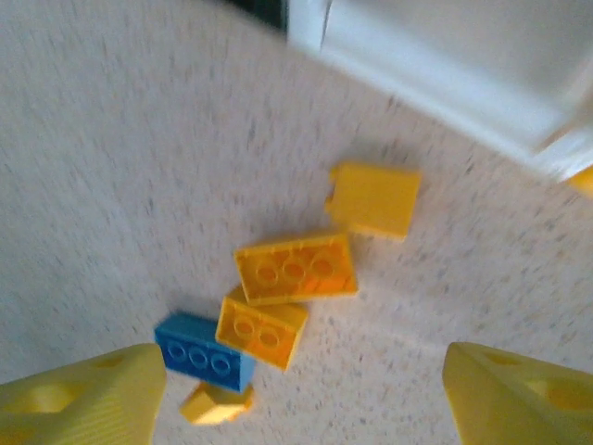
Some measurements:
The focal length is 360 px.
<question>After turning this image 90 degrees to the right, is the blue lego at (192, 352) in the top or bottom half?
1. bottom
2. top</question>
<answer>2</answer>
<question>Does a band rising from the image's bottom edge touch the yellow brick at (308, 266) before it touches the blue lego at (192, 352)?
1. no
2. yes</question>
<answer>1</answer>
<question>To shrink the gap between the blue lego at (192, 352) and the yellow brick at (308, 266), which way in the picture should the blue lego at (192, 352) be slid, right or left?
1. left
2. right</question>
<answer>2</answer>
